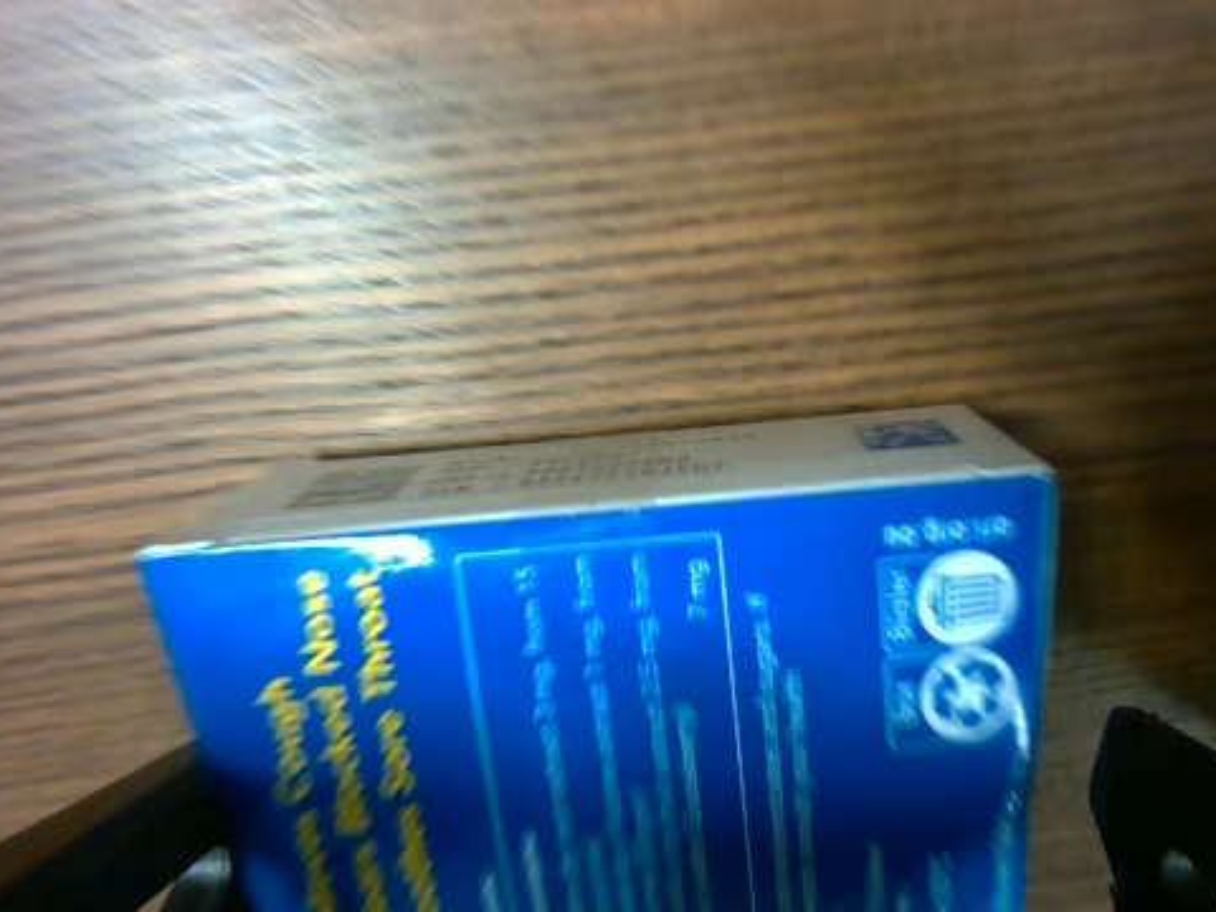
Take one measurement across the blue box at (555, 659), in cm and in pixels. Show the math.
True size ≈ 8.1 cm
Opposite edges: (173, 659), (1045, 659)
Size in the image = 1045 − 173 = 872 px
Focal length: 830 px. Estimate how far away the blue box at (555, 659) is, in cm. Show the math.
Distance = focal length × true size ÷ size in the image = 830 × 8.1 ÷ 872 = 7.7 cm
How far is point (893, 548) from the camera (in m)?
0.073
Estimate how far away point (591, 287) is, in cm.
9.7
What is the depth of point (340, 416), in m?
0.102
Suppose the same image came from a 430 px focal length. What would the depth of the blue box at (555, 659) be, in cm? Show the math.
Distance = focal length × true size ÷ size in the image = 430 × 8.1 ÷ 872 = 4.0 cm
